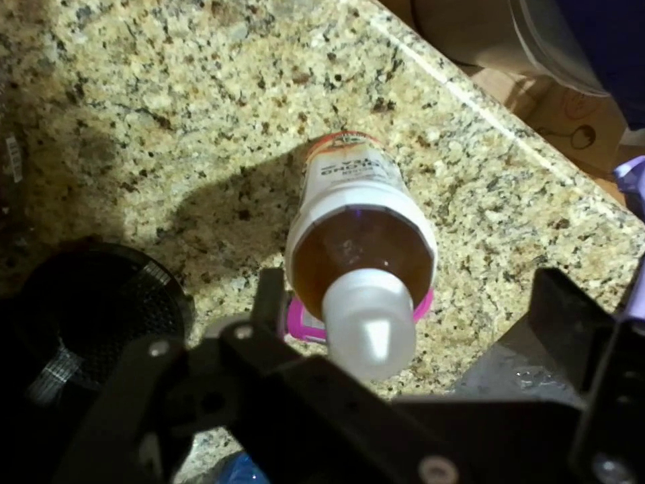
- what is distance between the point at (488, 46) and the point at (406, 236)
Measure in inches. No need to be exact.
- The estimated distance from the point at (406, 236) to the point at (488, 46) is 25 in.
- Find the depth of the point at (500, 304). Measure in inches. No need to be exact.
- Looking through the camera, the point at (500, 304) is about 15 in away.
- How much greater is the camera distance to the point at (482, 195) than to the point at (406, 236) (inches)? No need to be exact.
- Taking the point at (406, 236) as the reference, the point at (482, 195) is farther away by 7 in.
- depth of the point at (539, 199)
Measure in inches. No need to be exact.
- The range from the camera to the point at (539, 199) is 14 in.
- I'm checking: the point at (65, 84) further than 6 in from the camera?
- Yes
- What distance separates the point at (488, 46) from the camera (inches)? No need to be exact.
- The camera is separated from the point at (488, 46) by 28 in.
- How far is the point at (578, 417) from me, looking through this camera (inches)? No need to be exact.
- As far as I can tell, the point at (578, 417) is 4 in from the camera.
